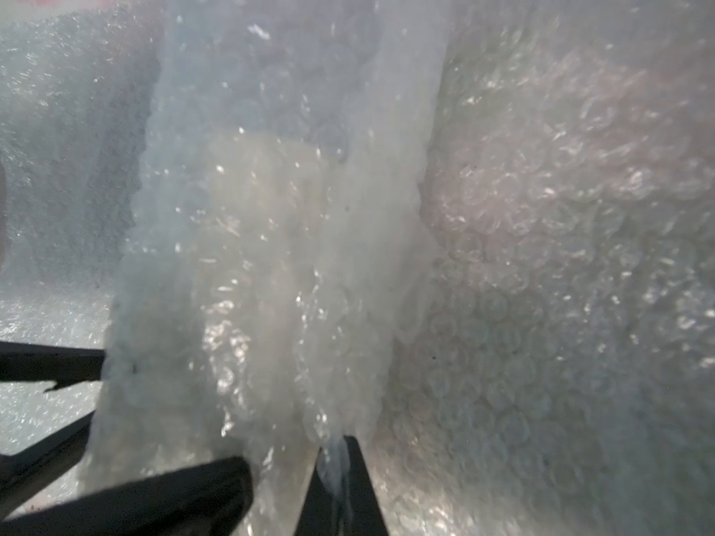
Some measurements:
Operator: Looking at this photo, is the point at <675, 126> or the point at <139, 53> farther from where the picture was taken?
A) the point at <675, 126>
B) the point at <139, 53>
Robot: B) the point at <139, 53>
Operator: Can you tell how far the point at <326, 496> is from the camera?
A) 10.7 cm
B) 2.8 cm
C) 4.3 cm
D) 6.8 cm
Robot: D) 6.8 cm
Operator: Next, the distance between the point at <504, 387> and the point at <326, 496>.
A) 3.6 cm
B) 7.0 cm
C) 13.6 cm
Robot: B) 7.0 cm
